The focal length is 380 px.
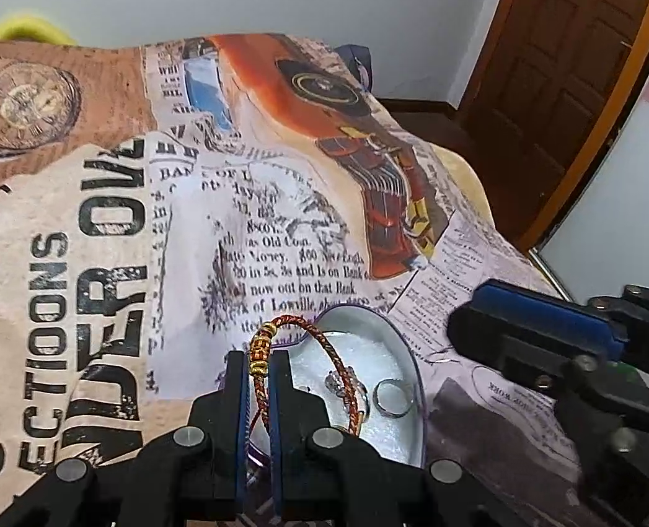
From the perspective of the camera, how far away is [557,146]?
1529 millimetres

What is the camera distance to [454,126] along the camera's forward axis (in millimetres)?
2010

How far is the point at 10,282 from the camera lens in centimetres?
15.7

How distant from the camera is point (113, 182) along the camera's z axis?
20.8 centimetres

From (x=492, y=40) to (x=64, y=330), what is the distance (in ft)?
7.14

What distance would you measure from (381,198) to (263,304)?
150 millimetres

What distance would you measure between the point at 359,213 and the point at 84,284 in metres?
0.19

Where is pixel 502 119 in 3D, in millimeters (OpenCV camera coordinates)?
(970, -747, 1768)

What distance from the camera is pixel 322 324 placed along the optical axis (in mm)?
198

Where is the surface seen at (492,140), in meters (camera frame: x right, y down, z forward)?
(0.933, -0.653, 1.858)

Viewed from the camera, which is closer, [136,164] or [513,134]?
[136,164]

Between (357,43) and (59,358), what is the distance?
1663mm

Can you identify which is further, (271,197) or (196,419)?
(271,197)

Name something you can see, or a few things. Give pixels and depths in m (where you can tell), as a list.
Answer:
- heart-shaped purple tin (419,407): 0.176 m
- wooden door (588,4)
- red braided bracelet (336,363)

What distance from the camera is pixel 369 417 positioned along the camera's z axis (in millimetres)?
175

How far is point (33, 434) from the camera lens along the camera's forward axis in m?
0.12

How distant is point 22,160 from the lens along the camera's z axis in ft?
0.88

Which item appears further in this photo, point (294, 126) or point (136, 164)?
point (294, 126)
